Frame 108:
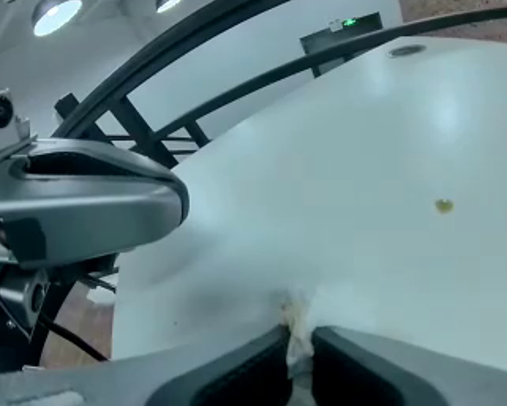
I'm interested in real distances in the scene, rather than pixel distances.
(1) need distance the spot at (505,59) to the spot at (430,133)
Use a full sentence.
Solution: The spot at (505,59) and the spot at (430,133) are 20.6 cm apart.
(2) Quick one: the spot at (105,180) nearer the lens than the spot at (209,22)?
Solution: Yes.
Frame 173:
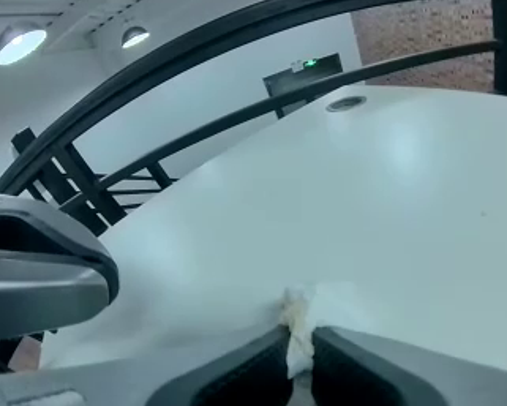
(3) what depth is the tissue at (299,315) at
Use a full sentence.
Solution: From the viewpoint of this photo, the tissue at (299,315) is 10.1 cm away.
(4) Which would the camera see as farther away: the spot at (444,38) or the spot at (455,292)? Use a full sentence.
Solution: Given the spot at (444,38) and the spot at (455,292), the farther one from the lens is the spot at (444,38).
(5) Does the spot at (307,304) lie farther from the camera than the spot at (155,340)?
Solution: No.
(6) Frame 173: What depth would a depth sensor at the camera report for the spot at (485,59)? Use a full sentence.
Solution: The estimated depth of the spot at (485,59) from the camera is 160.7 cm.
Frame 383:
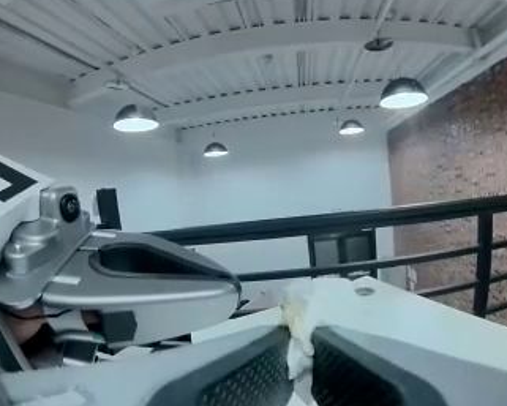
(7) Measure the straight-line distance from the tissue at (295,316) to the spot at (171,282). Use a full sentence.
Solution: The distance of the tissue at (295,316) from the spot at (171,282) is about 7.4 cm.
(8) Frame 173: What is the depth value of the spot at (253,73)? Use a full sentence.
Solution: From where the picture was taken, the spot at (253,73) is about 493.5 cm away.
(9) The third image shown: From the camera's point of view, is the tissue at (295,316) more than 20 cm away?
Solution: No.
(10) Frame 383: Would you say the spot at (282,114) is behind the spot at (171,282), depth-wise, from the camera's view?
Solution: Yes.
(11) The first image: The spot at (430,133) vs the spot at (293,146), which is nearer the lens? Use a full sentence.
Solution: Of the spot at (430,133) and the spot at (293,146), the camera is closer to the spot at (430,133).
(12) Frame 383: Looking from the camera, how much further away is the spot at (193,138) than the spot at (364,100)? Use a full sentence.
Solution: From the camera, the spot at (193,138) is more distant than the spot at (364,100) by 141.4 cm.
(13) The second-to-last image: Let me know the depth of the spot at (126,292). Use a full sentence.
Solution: The range from the camera to the spot at (126,292) is 20.9 cm.
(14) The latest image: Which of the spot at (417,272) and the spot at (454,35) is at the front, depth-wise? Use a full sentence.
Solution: Between the spot at (417,272) and the spot at (454,35), the one more in the foreground is the spot at (454,35).
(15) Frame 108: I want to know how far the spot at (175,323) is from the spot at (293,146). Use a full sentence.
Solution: Taking depth into account, the spot at (175,323) and the spot at (293,146) are 19.3 cm apart.
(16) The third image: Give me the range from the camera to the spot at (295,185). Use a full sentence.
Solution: The picture puts the spot at (295,185) at a depth of 563.8 cm.
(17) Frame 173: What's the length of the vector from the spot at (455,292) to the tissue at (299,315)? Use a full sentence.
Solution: The real-world distance between the spot at (455,292) and the tissue at (299,315) is approximately 7.8 cm.
